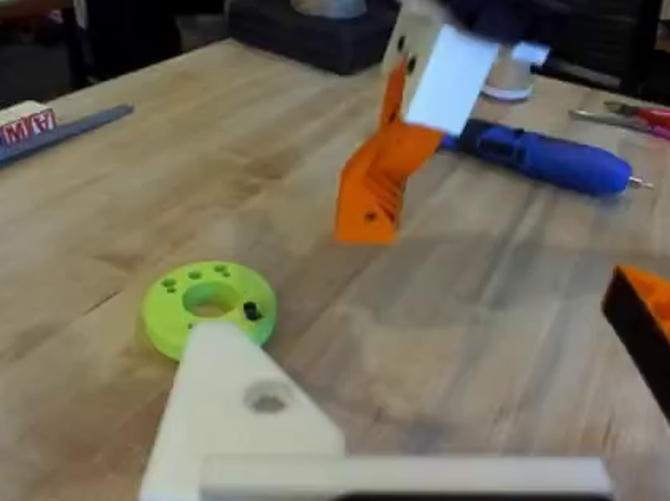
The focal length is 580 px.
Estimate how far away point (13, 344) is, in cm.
37.1
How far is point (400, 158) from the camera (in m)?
0.347
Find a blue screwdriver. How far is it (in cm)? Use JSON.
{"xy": [546, 158], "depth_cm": 59.0}
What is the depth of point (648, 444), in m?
0.351
